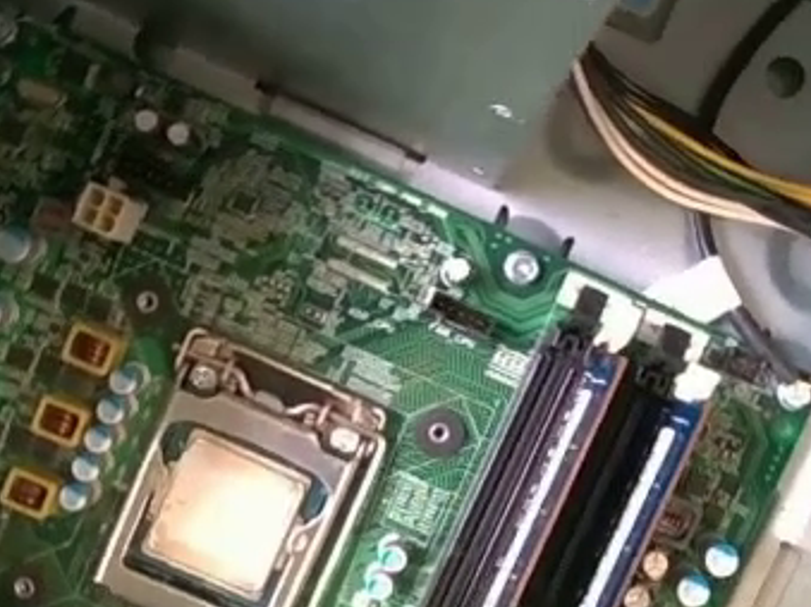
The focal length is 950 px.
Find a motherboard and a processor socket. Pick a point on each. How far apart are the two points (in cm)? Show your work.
Motherboard: pixel (178, 419), depth: about 21.9 cm
Processor socket: pixel (261, 462), depth: about 22.1 cm
Gap in the image plane: about 2.2 cm
Depth gap = 22.1 - 21.9 = 0.2 cm
Total distance = sqrt(gap in the image plane^2 + depth gap^2) = sqrt(2.2^2 + 0.2^2) = 2.2 cm
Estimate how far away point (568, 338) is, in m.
0.210
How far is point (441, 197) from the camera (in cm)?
23.0
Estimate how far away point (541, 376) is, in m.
0.220
